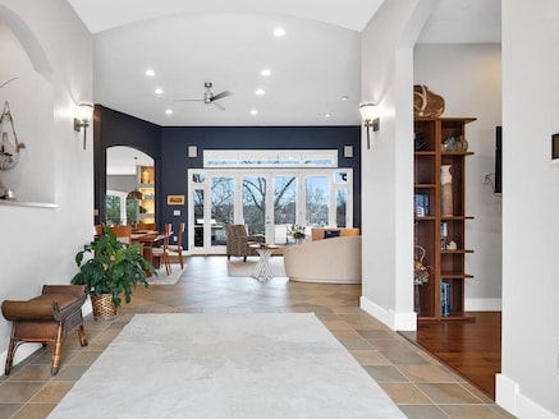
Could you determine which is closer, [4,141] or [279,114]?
[4,141]

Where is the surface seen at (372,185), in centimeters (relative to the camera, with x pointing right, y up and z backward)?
(93, 23, -478)

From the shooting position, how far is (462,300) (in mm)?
4807

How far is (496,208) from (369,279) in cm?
152

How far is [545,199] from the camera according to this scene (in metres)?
2.19

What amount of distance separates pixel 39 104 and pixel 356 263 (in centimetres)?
478

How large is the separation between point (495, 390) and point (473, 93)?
3.58m

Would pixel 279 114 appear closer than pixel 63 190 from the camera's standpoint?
No

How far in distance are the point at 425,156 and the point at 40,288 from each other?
3651 millimetres

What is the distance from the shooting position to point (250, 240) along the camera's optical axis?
10.0m

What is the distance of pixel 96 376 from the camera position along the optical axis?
2.69 meters

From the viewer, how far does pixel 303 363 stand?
3051 mm

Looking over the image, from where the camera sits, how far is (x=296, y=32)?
5660mm

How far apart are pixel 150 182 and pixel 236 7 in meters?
11.2

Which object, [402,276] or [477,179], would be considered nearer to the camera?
[402,276]

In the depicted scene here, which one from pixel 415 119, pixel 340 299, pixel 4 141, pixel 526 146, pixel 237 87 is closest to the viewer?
pixel 526 146

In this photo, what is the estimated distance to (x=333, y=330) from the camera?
13.2 ft

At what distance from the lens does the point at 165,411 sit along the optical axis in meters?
2.20

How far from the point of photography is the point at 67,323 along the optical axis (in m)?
2.90

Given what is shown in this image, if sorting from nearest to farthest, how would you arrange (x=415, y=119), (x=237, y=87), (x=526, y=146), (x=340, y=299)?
(x=526, y=146) → (x=415, y=119) → (x=340, y=299) → (x=237, y=87)

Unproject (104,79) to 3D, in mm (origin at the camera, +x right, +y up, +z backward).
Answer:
(-2817, 2083, -7268)

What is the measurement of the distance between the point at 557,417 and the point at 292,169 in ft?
33.4

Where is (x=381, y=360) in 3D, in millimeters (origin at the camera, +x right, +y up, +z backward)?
(690, -1035, -3179)
